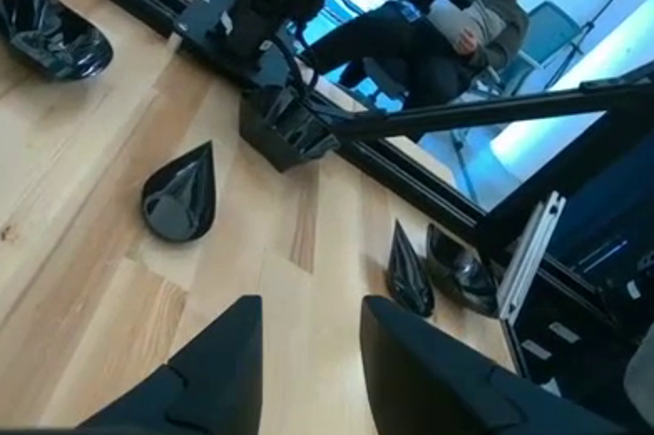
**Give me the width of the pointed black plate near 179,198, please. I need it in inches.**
1.9 inches

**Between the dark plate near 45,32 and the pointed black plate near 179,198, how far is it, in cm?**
15.8 centimeters

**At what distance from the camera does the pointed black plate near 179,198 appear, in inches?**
13.8 inches

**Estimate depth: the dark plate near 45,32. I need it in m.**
0.381 meters

